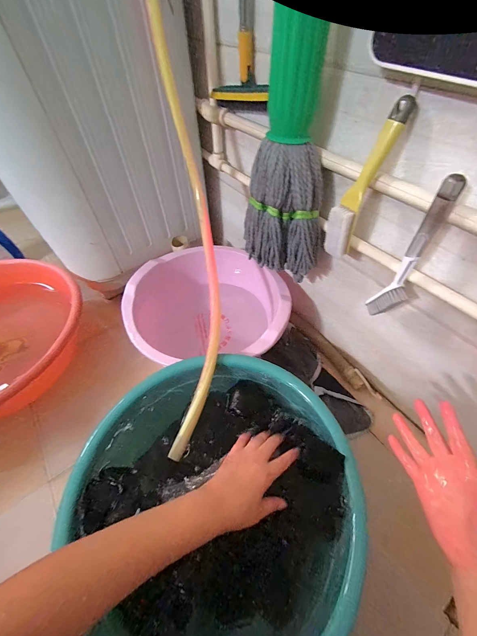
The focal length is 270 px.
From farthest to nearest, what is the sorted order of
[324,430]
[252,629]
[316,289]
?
1. [316,289]
2. [324,430]
3. [252,629]

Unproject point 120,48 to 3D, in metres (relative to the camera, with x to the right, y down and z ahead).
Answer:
(-0.214, -0.497, 0.461)

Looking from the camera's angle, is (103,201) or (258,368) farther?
(103,201)

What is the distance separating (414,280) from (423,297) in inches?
2.30

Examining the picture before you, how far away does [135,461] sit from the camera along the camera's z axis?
460 mm

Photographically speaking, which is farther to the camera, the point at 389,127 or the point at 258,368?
the point at 258,368

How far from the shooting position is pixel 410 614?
46.8 centimetres

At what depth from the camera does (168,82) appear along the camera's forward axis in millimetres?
482

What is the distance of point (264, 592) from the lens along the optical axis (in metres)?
0.369

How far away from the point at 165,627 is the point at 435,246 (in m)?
0.601

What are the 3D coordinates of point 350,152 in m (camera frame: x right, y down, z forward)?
(0.183, -0.270, 0.401)

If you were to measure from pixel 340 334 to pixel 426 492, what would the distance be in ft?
1.293

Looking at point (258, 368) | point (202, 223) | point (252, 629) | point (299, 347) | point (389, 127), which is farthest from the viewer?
point (299, 347)

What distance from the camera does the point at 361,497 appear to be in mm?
401

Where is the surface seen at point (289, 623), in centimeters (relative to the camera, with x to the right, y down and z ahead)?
(6.4, 36.2, 35.0)

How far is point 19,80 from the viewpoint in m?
0.423

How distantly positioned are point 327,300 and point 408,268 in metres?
0.276

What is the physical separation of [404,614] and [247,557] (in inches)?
12.77

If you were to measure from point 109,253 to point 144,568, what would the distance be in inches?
26.72

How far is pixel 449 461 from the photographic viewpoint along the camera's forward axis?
31.3cm

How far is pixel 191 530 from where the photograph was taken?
12.30 inches

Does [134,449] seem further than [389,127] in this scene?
Yes

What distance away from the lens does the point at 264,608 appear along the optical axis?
36.1cm
